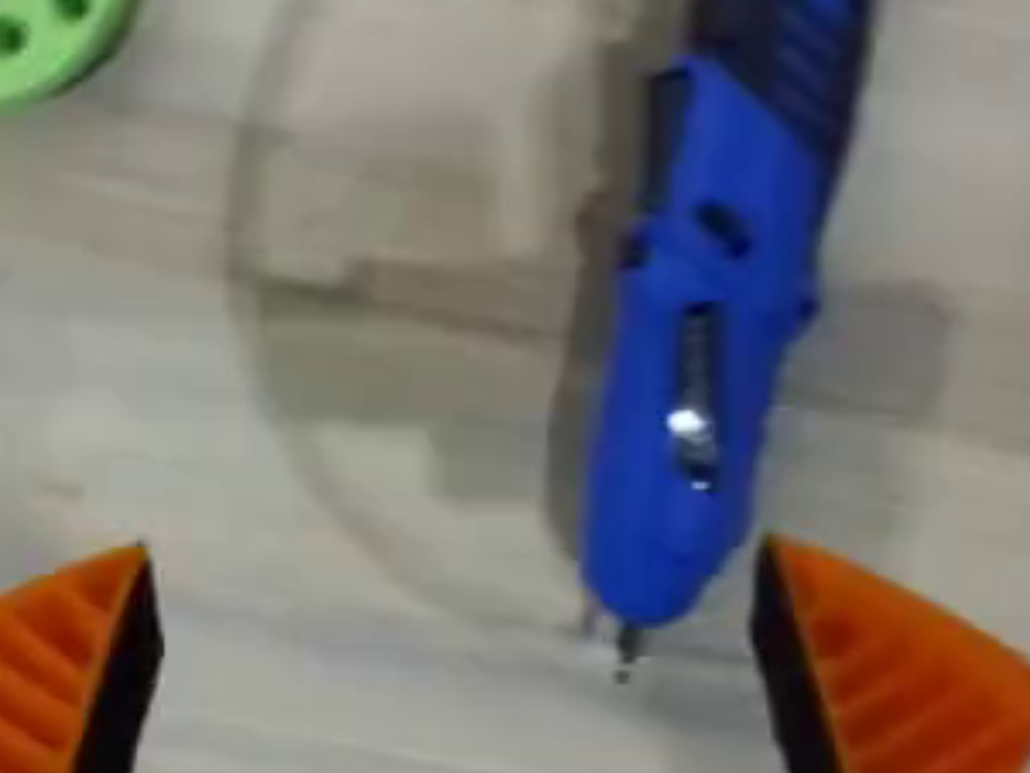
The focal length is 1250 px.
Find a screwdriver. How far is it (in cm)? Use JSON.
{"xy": [720, 261], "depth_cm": 31.3}
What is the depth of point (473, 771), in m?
0.421
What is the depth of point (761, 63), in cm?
29.9
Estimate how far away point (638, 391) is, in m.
0.329
